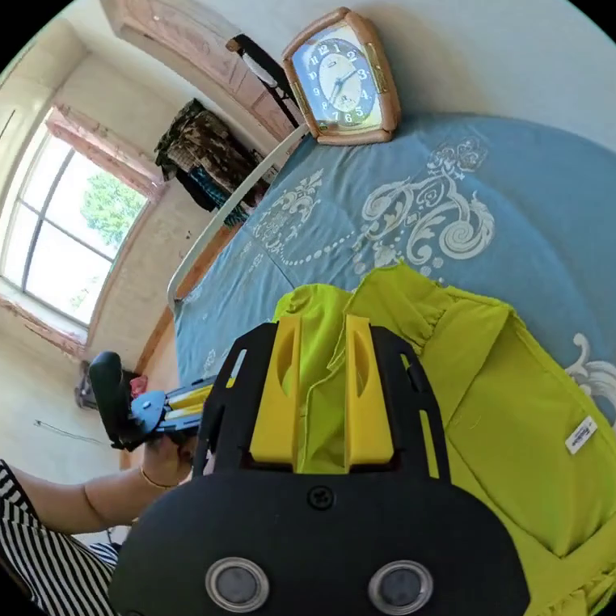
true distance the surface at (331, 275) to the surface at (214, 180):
1713 mm
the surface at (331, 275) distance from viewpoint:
329 mm
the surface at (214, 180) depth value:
1537 mm
